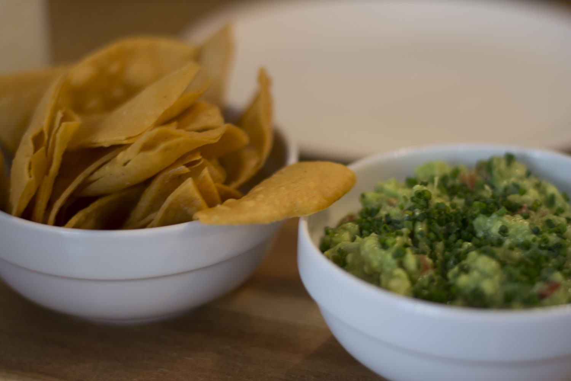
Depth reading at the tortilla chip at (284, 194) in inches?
12.5

